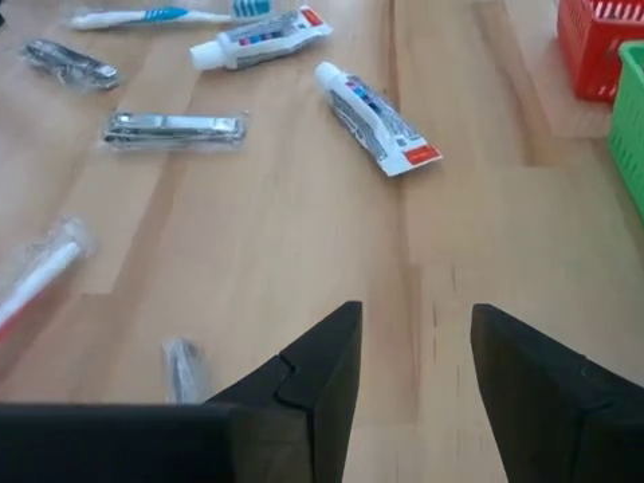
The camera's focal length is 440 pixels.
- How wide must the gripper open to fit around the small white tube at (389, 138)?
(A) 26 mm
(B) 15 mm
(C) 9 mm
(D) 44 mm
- (A)
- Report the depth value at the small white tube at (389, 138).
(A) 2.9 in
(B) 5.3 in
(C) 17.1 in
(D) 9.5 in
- (D)
